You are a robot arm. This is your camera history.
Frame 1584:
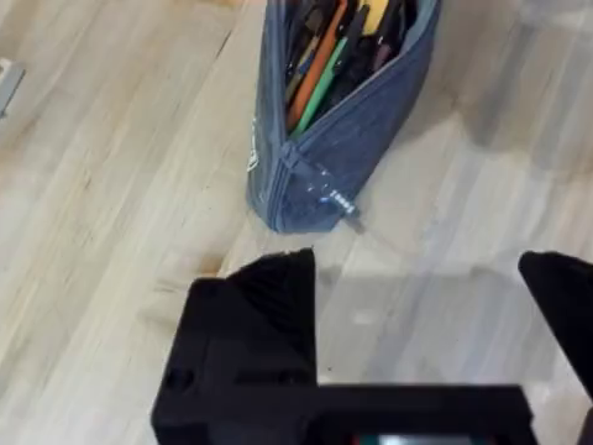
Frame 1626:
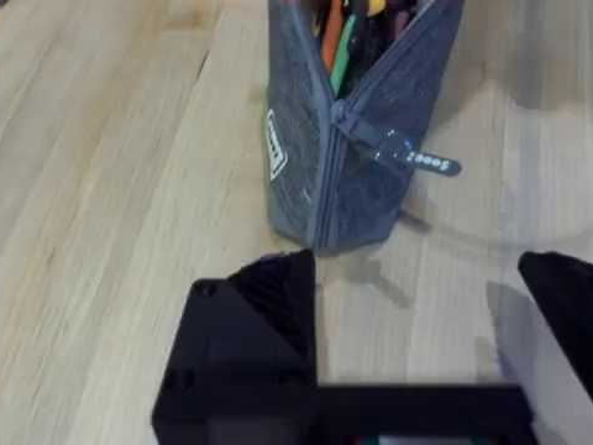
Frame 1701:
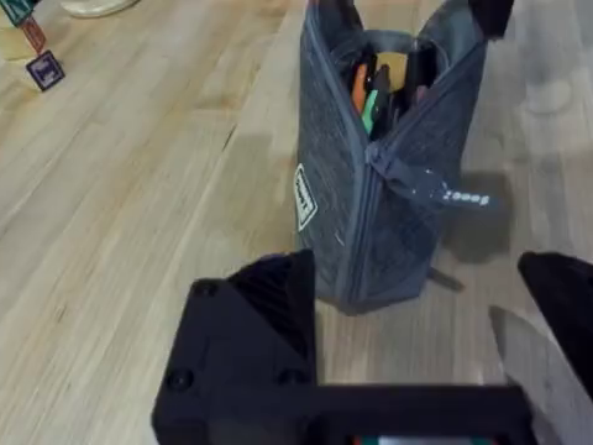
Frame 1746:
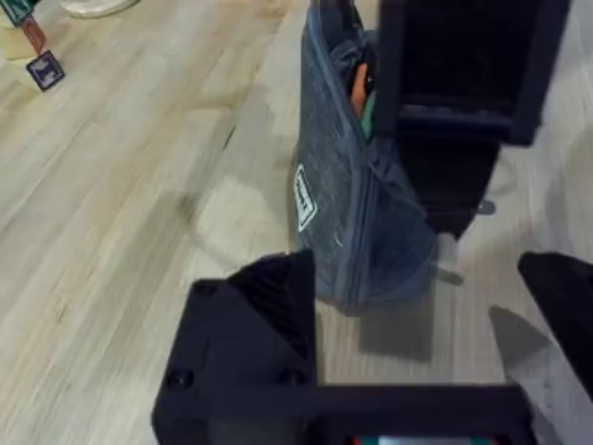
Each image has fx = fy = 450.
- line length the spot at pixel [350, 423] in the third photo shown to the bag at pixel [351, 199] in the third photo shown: 132 millimetres
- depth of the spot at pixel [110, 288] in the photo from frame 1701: 295 millimetres
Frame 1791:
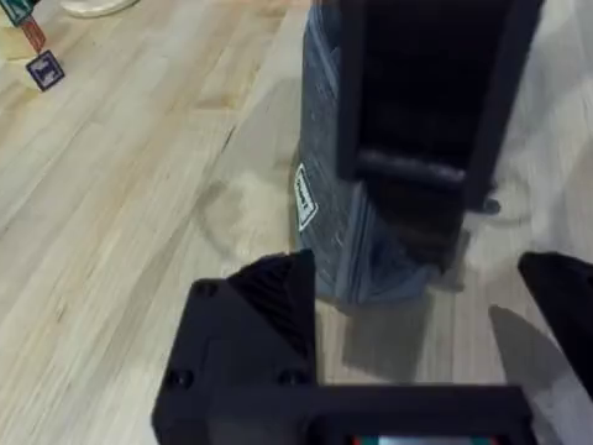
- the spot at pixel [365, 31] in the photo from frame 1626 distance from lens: 301 millimetres
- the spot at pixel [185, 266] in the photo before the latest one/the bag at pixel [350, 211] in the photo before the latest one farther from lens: The spot at pixel [185, 266] in the photo before the latest one
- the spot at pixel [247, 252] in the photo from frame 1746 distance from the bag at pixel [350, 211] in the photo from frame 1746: 101 millimetres
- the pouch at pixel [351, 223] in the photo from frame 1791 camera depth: 219 millimetres
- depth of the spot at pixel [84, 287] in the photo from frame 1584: 386 millimetres
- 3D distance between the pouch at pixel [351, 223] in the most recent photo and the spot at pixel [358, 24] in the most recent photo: 135 millimetres
